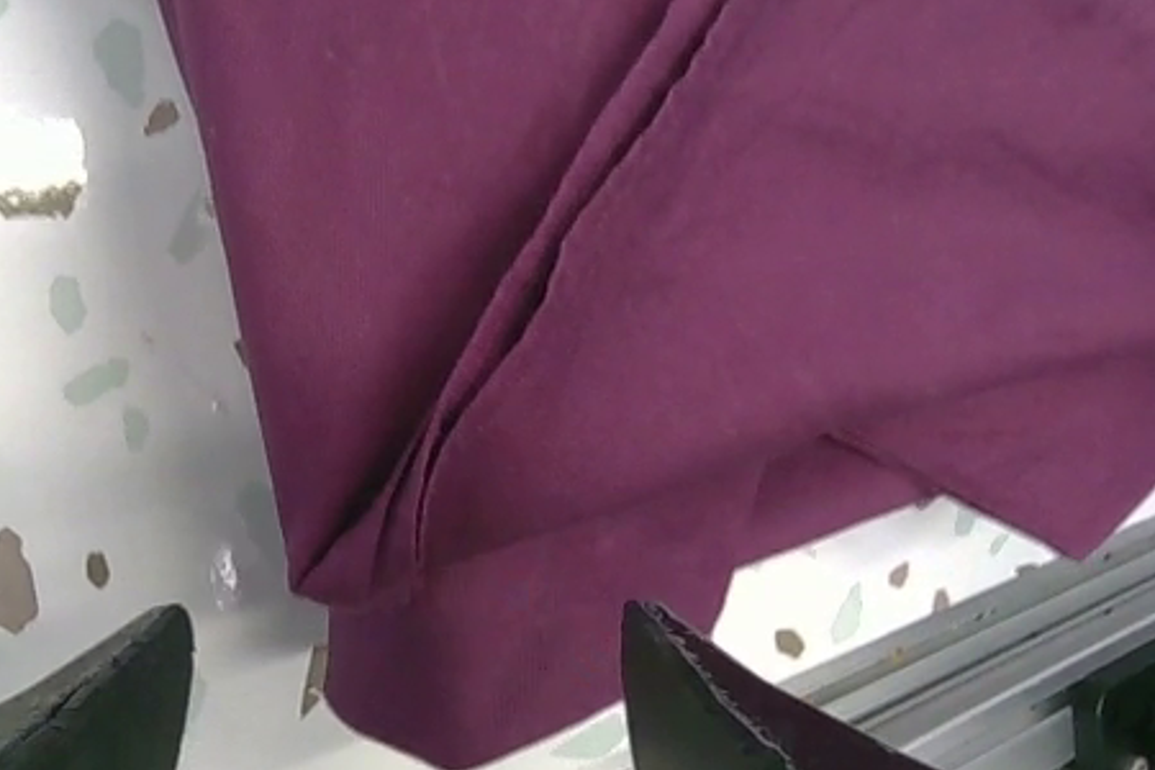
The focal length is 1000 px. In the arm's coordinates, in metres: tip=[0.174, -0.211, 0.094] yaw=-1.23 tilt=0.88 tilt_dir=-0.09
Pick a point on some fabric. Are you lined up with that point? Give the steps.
Fabric: at (707, 196)
Going straight down, the gripper lands at: (371, 601)
Error right in the picture ≈ 0.072 m
Error up in the picture ≈ 0.072 m
Picture right, in the arm's axes = (cos(yaw), sin(yaw)) = (cos(-1.23), sin(-1.23)) = (0.334, -0.942)
Picture up, in the arm's axes = (-sin(yaw), cos(yaw)) = (0.942, 0.334)
Move = error right * picture right + error up * picture up = 0.072 * (0.334, -0.942) + 0.072 * (0.942, 0.334) = (0.092, -0.044) m
Goal = tip + move = (0.174, -0.211) + (0.092, -0.044) = (0.266, -0.255) m
Length of the move = sqrt(0.092^2 + (-0.044)^2) = 0.102 m
Lined up (within 0.02 m)? 0.102 >= 0.02, so no
